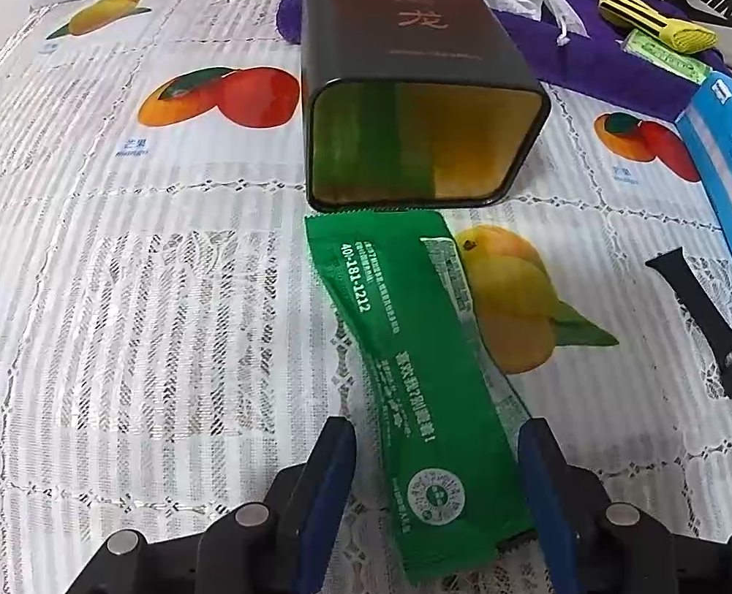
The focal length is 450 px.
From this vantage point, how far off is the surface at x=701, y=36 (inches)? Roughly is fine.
Around 9 inches.
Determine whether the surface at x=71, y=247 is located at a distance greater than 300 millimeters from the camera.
No.
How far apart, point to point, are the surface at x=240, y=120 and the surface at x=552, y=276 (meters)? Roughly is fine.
Around 0.15 meters.
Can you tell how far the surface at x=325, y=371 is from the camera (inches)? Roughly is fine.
Around 5 inches.
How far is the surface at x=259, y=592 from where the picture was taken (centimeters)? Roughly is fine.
Around 6 centimeters.
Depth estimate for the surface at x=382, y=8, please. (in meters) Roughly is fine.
Around 0.14 meters.
